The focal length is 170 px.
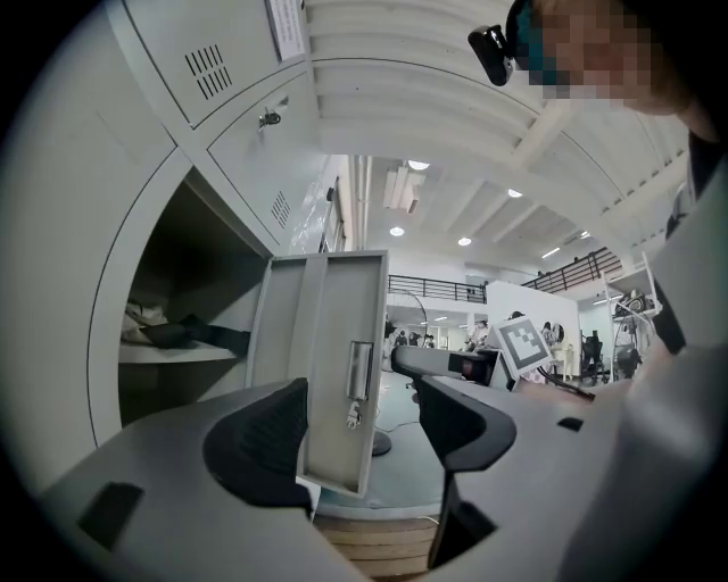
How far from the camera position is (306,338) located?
27.4 centimetres

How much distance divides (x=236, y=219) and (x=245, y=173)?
0.077m

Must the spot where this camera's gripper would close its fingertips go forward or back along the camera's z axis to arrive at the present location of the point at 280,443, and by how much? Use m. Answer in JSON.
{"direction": "back", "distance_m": 0.055}

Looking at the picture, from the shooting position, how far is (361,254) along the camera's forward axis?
29.4 cm

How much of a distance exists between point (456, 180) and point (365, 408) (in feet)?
17.019

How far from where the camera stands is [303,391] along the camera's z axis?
79mm

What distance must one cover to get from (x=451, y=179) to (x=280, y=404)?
5.208m

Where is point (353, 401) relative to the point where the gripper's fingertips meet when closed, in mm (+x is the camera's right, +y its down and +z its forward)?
(-23, 115, 127)

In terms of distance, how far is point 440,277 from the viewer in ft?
20.899

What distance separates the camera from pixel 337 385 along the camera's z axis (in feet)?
0.818

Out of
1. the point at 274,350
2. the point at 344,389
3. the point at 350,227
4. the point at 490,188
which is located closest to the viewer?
the point at 344,389

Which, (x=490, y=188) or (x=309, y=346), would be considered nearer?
(x=309, y=346)

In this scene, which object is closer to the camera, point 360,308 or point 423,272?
point 360,308

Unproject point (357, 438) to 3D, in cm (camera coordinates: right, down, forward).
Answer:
(-0.8, 22.7, 21.9)

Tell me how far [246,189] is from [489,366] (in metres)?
0.420

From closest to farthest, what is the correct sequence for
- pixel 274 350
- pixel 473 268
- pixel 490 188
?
pixel 274 350
pixel 490 188
pixel 473 268

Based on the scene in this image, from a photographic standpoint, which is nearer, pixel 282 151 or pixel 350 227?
pixel 282 151

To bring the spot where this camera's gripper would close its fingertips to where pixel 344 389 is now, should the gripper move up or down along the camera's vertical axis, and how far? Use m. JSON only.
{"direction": "down", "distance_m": 0.099}

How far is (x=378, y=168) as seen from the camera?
153.55 inches

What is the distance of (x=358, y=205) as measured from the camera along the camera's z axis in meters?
4.798

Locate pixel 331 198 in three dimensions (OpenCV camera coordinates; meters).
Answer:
(-0.424, -1.282, 2.153)

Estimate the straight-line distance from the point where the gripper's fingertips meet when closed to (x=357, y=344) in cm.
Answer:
15.1

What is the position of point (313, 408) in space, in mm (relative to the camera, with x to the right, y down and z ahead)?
(-80, 189, 242)

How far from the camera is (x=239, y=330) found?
0.334 m

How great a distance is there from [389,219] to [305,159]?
5582 millimetres

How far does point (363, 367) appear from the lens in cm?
24.5

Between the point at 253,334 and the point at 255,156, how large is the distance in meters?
0.326
